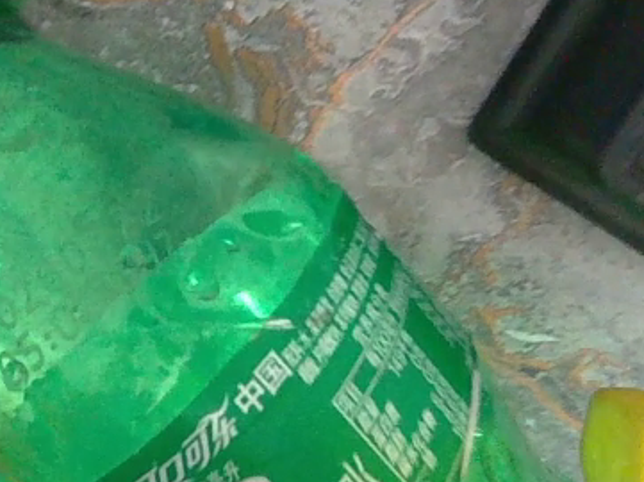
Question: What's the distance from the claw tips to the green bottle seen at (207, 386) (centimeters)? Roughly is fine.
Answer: roughly 3 cm

